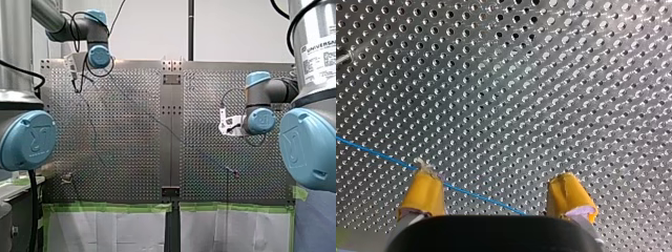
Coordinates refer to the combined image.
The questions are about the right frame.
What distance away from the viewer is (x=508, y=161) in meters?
0.46

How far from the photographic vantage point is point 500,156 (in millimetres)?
459

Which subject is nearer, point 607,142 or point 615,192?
point 607,142

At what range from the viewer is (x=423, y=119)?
0.44 meters

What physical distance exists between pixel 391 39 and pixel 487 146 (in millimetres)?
191

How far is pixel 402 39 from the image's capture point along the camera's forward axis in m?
0.40

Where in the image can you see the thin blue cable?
[347, 143]

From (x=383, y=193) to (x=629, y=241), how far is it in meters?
0.41

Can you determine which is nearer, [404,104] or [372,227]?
[404,104]

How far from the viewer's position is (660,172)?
1.462ft

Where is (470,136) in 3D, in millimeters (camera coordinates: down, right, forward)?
(14, -47, 449)

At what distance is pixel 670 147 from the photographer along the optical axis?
0.43 m

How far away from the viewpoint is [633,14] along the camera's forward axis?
35.8cm

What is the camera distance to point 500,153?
45.9cm

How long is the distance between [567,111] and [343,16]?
0.31m

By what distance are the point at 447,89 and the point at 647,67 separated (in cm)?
24.7

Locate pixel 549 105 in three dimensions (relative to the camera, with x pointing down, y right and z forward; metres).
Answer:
(-0.027, 0.060, 0.417)

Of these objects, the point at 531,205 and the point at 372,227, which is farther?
the point at 372,227
